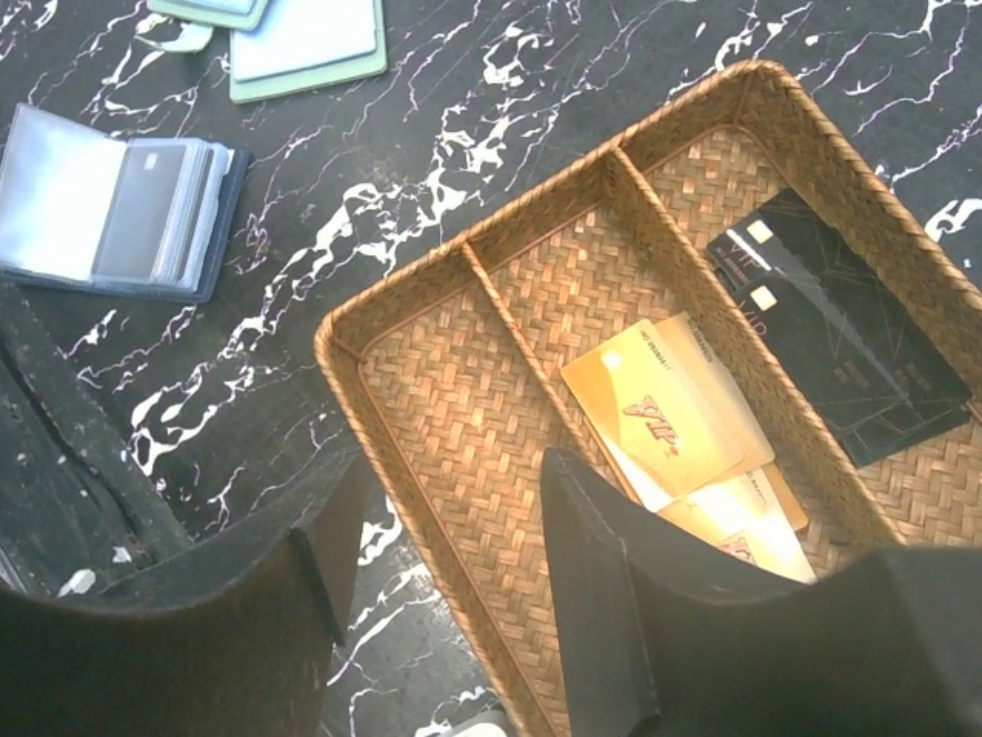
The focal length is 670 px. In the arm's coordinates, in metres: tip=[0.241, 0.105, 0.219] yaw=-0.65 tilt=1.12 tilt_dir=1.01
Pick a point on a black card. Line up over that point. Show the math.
Black card: at (839, 346)
Going straight down, the gripper lands at: (517, 501)
Gap right in the picture ≈ 0.160 m
Gap up in the picture ≈ 0.069 m
Picture right, in the arm's axes = (cos(yaw), sin(yaw)) = (cos(-0.65), sin(-0.65)) = (0.796, -0.605)
Picture up, in the arm's axes = (-sin(yaw), cos(yaw)) = (0.605, 0.796)
Move = gap right × picture right + gap up × picture up = 0.160 × (0.796, -0.605) + 0.069 × (0.605, 0.796) = (0.169, -0.042) m
Goal = tip + move = (0.241, 0.105) + (0.169, -0.042) = (0.410, 0.063) m
Distance to move = √(0.169² + (-0.042)²) = 0.174 m
Lined up before moving (within 0.02 m)? 0.174 ≥ 0.02, so no
